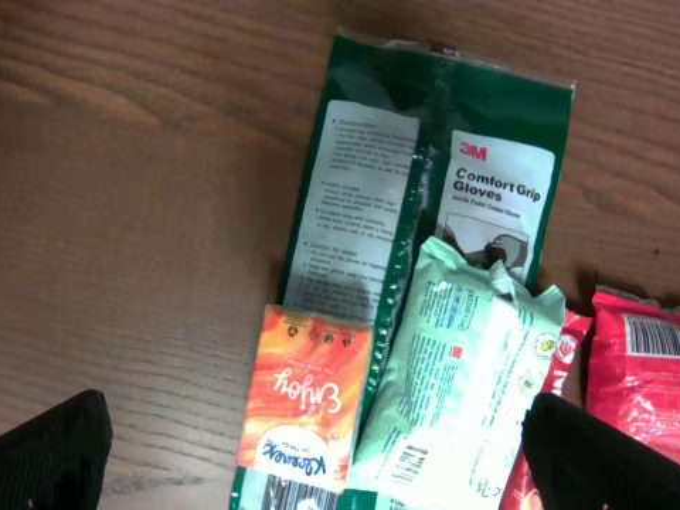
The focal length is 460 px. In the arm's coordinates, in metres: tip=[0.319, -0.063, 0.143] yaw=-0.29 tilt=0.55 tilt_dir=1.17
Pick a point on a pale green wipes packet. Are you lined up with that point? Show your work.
Pale green wipes packet: pixel (478, 332)
Going straight down, the gripper lands at: (293, 354)
Gap right in the image ≈ 0.086 m
Gap up in the image ≈ 0.010 m
Image right, in the arm's axes = (cos(yaw), sin(yaw)) = (cos(-0.29), sin(-0.29)) = (0.958, -0.286)
Image up, in the arm's axes = (-sin(yaw), cos(yaw)) = (0.286, 0.958)
Move = gap right × image right + gap up × image up = 0.086 × (0.958, -0.286) + 0.010 × (0.286, 0.958) = (0.085, -0.015) m
New position = tip + move = (0.319, -0.063) + (0.085, -0.015) = (0.404, -0.078) m
Distance to move = √(0.085² + (-0.015)²) = 0.086 m
Lined up (within 0.02 m)? 0.086 ≥ 0.02, so no
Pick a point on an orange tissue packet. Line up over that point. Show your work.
Orange tissue packet: pixel (302, 415)
Going straight down, the gripper lands at: (293, 354)
Gap right in the image ≈ 0.004 m
Gap up in the image ≈ -0.026 m
Image right, in the arm's axes = (cos(yaw), sin(yaw)) = (cos(-0.29), sin(-0.29)) = (0.958, -0.286)
Image up, in the arm's axes = (-sin(yaw), cos(yaw)) = (0.286, 0.958)
Move = gap right × image right + gap up × image up = 0.004 × (0.958, -0.286) + (-0.026) × (0.286, 0.958) = (-0.004, -0.026) m
New position = tip + move = (0.319, -0.063) + (-0.004, -0.026) = (0.315, -0.089) m
Distance to move = √((-0.004)² + (-0.026)²) = 0.026 m
Lined up before moving (within 0.02 m)? 0.026 ≥ 0.02, so no
